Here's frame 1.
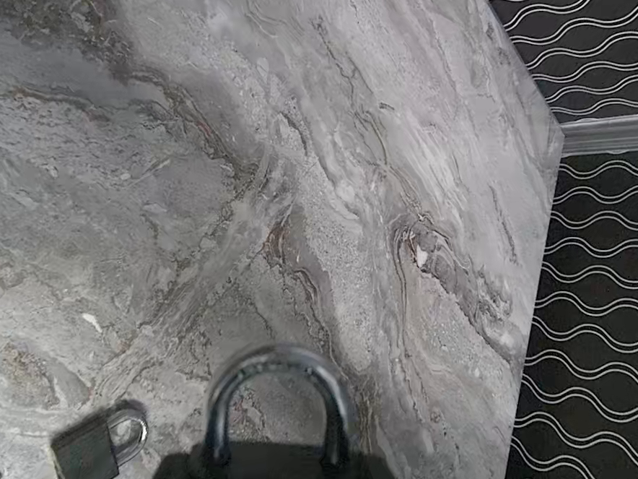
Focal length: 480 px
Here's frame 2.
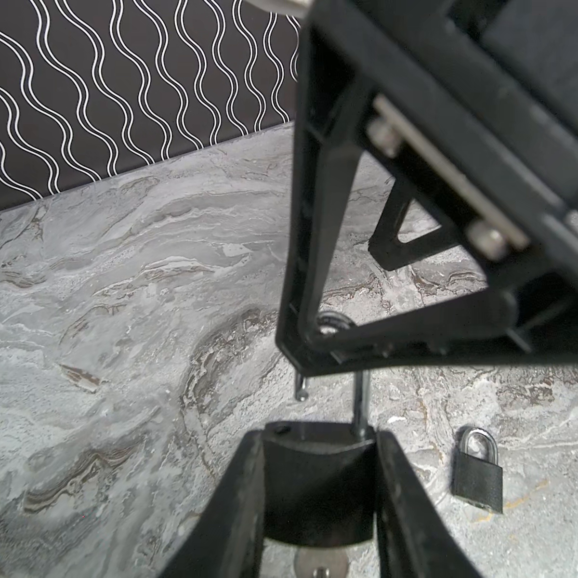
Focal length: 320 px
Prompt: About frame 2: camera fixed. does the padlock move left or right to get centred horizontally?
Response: left

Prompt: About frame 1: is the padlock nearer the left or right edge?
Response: left

